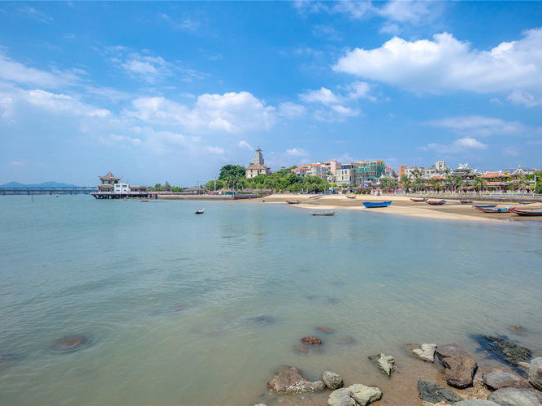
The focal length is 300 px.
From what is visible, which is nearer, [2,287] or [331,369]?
[331,369]

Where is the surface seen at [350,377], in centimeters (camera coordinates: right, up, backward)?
(178, -391, -654)

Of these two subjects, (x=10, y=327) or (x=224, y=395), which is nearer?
(x=224, y=395)

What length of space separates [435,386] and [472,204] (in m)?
69.8

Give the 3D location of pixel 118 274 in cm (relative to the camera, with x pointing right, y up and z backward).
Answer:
(-786, -373, -1554)

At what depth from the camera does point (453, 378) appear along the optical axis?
6.13 meters

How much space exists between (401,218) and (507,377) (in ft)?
130

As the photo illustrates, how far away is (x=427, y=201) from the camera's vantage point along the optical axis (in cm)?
6599

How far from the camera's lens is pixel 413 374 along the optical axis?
6604 millimetres

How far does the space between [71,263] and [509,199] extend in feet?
240

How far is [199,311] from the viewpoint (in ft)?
34.7

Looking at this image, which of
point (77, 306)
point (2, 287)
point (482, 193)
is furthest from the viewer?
point (482, 193)

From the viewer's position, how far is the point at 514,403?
206 inches

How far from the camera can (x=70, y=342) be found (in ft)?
28.6

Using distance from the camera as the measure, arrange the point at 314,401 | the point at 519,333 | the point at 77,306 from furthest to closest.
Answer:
1. the point at 77,306
2. the point at 519,333
3. the point at 314,401

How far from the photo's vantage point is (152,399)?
246 inches

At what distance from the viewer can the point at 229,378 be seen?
6.82 m

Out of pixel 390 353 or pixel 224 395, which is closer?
pixel 224 395

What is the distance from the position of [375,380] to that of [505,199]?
7104cm

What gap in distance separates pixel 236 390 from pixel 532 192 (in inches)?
3554

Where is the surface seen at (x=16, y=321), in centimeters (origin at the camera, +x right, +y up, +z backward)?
(-848, -399, -1016)

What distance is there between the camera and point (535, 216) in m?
42.6

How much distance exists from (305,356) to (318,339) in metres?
0.85
